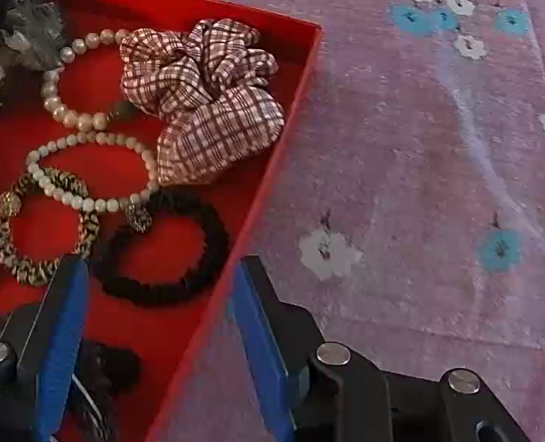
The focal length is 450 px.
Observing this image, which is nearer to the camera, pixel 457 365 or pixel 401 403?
pixel 401 403

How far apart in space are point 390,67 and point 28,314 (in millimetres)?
218

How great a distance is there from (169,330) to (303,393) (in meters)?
0.122

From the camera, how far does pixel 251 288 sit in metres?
0.106

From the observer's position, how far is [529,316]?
0.191 m

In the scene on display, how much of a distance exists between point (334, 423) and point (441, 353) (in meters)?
0.135

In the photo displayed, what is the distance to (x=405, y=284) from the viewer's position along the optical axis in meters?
0.197

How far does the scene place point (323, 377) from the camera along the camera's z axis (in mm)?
81

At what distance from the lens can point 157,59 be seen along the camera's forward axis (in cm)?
20.0

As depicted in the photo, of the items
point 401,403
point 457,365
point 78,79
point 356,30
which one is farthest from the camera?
point 356,30

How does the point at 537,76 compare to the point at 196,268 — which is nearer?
the point at 196,268

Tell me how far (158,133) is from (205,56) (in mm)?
44

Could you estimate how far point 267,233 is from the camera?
206 millimetres

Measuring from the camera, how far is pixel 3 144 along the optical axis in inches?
8.21

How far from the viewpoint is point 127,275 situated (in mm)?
194

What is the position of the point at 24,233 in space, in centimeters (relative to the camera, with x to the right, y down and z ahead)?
(-11.8, 0.9, 19.5)

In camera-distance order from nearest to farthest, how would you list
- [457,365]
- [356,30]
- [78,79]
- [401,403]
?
[401,403] < [457,365] < [78,79] < [356,30]

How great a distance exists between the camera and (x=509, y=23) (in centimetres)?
24.8

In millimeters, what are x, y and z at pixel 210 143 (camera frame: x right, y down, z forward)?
(-26, -33, 186)

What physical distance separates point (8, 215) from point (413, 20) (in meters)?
0.253

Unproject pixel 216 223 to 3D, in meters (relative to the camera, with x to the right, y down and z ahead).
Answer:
(-0.025, 0.001, 0.198)

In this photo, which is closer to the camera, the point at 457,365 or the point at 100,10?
the point at 457,365

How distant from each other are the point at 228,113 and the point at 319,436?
14.0 centimetres
